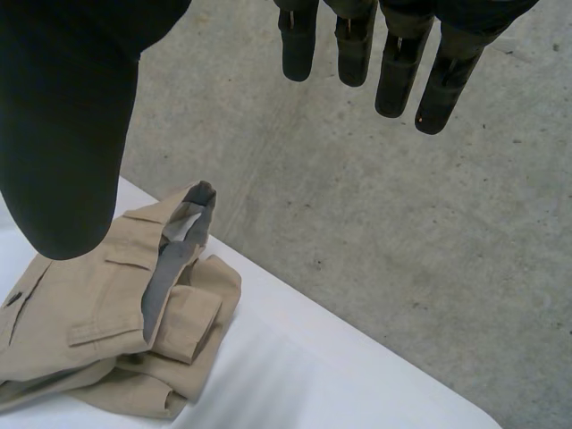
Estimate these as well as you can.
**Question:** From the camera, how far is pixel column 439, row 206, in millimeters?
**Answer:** 639

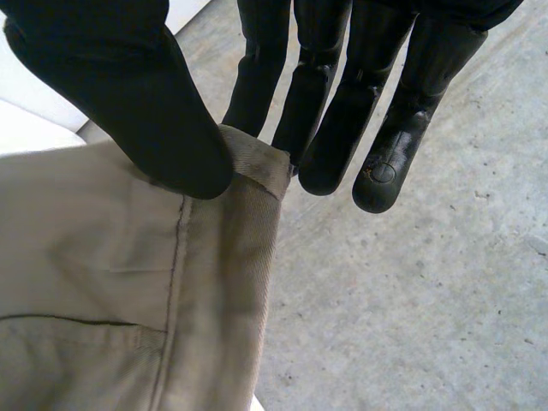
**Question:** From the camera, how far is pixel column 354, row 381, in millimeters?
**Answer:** 610

